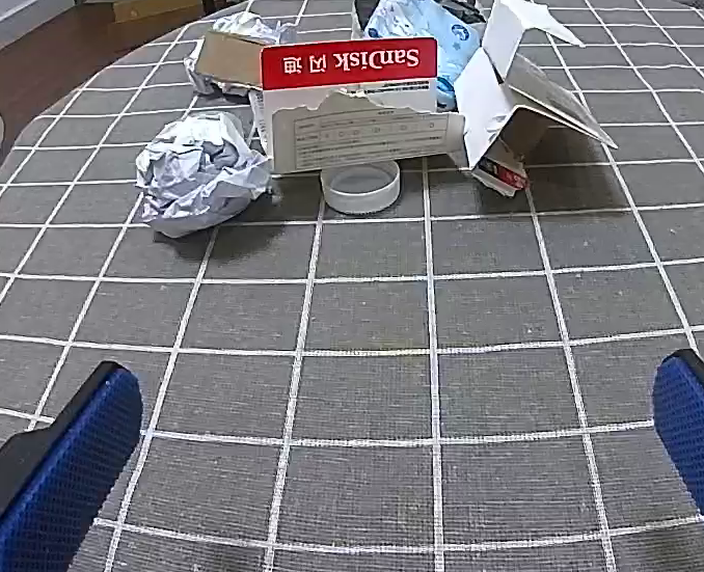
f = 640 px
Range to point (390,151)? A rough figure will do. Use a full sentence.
The distance from the camera to point (390,151) comes out to 24 centimetres.
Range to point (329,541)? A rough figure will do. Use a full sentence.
The distance from the camera to point (329,541) comes out to 15 centimetres.
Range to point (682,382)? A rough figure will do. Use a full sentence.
The distance from the camera to point (682,382) comes out to 10 centimetres.
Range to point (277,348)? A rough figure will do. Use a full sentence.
The distance from the camera to point (277,348) comes out to 20 centimetres.
